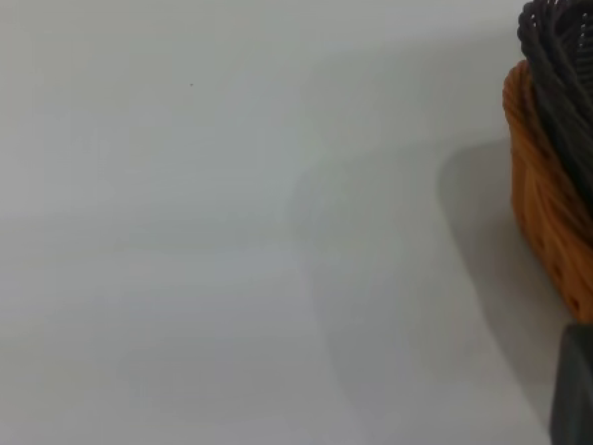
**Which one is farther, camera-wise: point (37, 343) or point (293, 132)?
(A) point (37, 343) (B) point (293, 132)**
B

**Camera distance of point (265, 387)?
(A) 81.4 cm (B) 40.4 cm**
B

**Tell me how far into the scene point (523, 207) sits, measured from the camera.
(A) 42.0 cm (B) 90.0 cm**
A

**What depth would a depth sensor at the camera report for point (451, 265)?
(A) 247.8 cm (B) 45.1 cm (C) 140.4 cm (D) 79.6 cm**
B

